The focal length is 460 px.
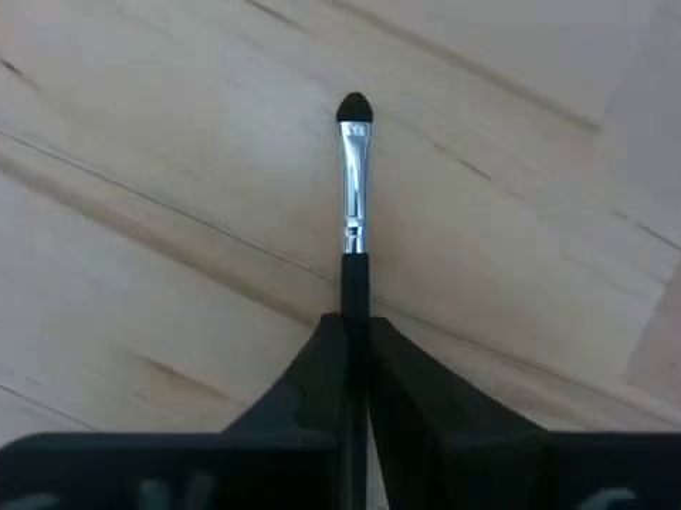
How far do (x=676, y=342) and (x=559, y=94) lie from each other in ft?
0.18

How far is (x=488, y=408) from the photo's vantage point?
66 mm

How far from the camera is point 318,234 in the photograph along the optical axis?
92mm

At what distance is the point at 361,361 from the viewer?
9.5 cm

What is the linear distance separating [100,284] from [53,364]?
2.0 cm

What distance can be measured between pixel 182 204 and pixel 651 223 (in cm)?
9.4

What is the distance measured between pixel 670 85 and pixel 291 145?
0.07 m

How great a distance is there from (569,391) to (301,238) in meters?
0.06

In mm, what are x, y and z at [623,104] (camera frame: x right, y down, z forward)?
(55, -30, 93)

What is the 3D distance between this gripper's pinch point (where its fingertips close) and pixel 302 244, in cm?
3.0

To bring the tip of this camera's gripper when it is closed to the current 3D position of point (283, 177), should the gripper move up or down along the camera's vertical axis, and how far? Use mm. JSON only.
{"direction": "up", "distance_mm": 34}

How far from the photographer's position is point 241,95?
0.09 metres

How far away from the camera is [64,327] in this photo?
90 millimetres

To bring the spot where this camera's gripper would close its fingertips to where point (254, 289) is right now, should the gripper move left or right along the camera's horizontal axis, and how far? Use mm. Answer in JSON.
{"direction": "left", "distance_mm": 21}

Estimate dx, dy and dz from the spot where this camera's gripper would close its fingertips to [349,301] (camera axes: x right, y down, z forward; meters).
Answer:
(-0.002, -0.010, -0.018)

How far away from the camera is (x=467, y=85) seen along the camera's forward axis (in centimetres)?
9.1

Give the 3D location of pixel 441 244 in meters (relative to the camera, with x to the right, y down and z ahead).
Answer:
(0.020, -0.002, 0.093)

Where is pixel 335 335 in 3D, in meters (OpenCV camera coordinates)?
(-0.001, 0.016, 0.091)

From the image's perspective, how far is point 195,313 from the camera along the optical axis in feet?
0.30

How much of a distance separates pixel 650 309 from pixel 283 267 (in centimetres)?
7.5

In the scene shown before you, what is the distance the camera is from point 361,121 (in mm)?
89

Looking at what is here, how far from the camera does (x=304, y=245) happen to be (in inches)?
3.61
